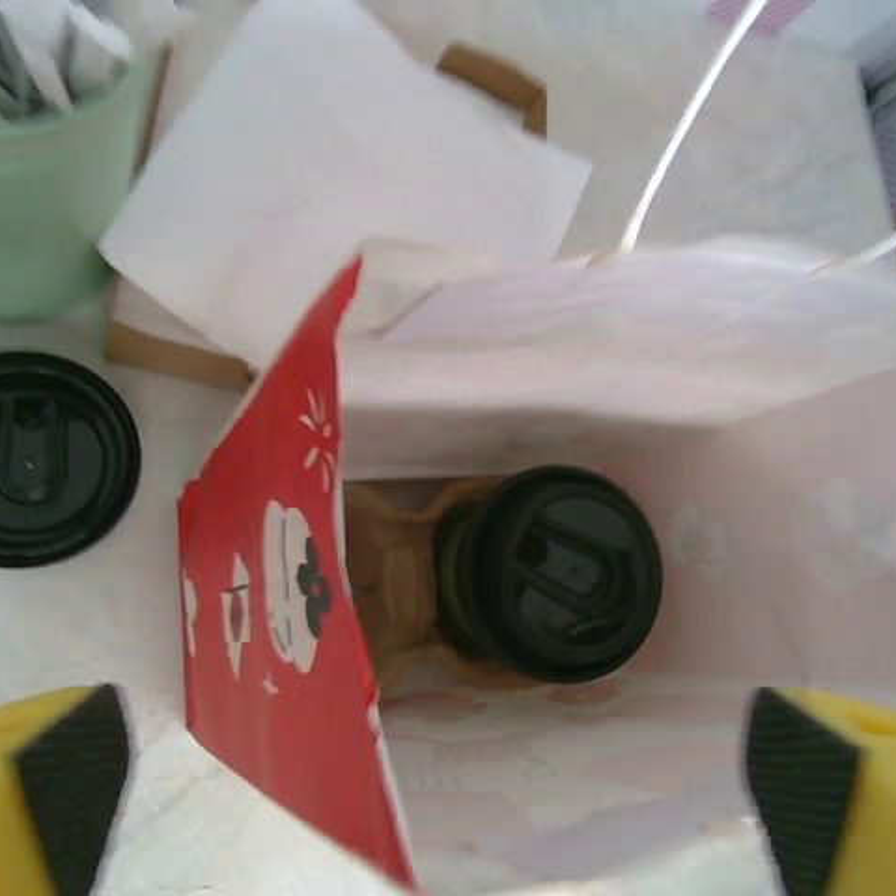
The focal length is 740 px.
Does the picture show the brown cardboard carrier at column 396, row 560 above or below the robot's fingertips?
above
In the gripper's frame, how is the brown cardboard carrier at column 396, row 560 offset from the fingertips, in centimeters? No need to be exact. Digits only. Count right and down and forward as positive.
(-2, 13, 23)
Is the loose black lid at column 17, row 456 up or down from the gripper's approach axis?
down
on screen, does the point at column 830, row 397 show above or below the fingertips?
above
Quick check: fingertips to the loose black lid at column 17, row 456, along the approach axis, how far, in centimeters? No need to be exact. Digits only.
21
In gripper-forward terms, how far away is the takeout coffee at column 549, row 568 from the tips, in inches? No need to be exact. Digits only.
7
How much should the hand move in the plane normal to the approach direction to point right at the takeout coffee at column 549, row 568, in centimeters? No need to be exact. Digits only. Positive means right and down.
(5, 10)
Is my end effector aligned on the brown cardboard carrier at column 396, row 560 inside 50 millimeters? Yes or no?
no
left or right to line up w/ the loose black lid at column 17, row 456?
left
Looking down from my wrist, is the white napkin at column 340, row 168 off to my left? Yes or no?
yes
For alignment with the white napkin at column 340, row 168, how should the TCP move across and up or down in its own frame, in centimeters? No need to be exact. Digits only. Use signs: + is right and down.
(-5, -4)
